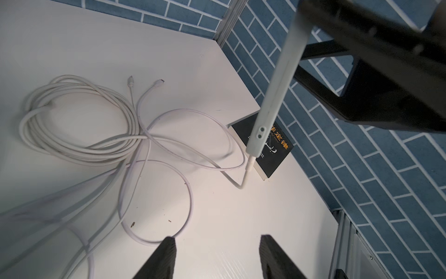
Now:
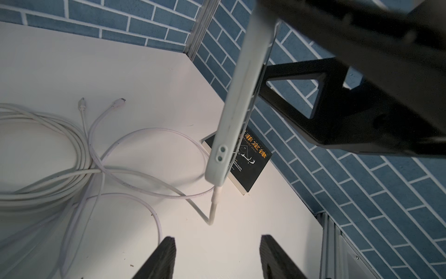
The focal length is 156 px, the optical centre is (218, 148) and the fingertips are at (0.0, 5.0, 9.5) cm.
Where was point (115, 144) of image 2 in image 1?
[157, 120]
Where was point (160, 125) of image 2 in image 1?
[193, 107]
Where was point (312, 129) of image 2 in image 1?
[341, 106]
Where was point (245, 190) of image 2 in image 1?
[266, 176]
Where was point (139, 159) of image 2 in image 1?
[177, 133]
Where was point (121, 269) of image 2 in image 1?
[161, 222]
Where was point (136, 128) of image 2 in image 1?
[173, 107]
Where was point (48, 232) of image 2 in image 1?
[110, 182]
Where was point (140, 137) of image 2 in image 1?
[176, 115]
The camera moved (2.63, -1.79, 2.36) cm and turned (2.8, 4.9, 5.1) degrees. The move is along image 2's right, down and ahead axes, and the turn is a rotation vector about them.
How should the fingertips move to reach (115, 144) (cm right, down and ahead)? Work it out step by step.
In image 1: (157, 120)
Lens distortion: small
Without the rotation = (157, 120) rotated by (-2.8, -4.9, -5.1) degrees = (140, 133)
Shift in x = 140 - 115 = 25 px
Pixels from centre = 140 - 218 = -78 px
Depth = (focal length × move right - pixels from centre × move ahead) / shift = (156 × 2.63 - (-78) × 2.36) / 25 = (410.28 - (-184.08)) / 25 = 594.36 / 25 = 23.8 cm
Right of the camera ≈ -15.6 cm
Down from the camera ≈ -0.5 cm
Offset = (right, down, depth) - fingertips = (-15.6, -0.5, 23.8) - (0.0, 5.0, 9.5) = (-15.6, -5.5, 14.3) cm
Between the fingers? no
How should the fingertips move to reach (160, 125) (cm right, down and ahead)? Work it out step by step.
In image 1: (193, 107)
Lens distortion: small
Without the rotation = (193, 107) rotated by (-2.8, -4.9, -5.1) degrees = (176, 117)
Shift in x = 176 - 160 = 16 px
Pixels from centre = 176 - 218 = -42 px
Depth = (focal length × move right - pixels from centre × move ahead) / shift = (156 × 2.63 - (-42) × 2.36) / 16 = (410.28 - (-99.12)) / 16 = 509.4 / 16 = 31.8 cm
Right of the camera ≈ -11.7 cm
Down from the camera ≈ -4.4 cm
Offset = (right, down, depth) - fingertips = (-11.7, -4.4, 31.8) - (0.0, 5.0, 9.5) = (-11.7, -9.4, 22.3) cm
Between the fingers? no
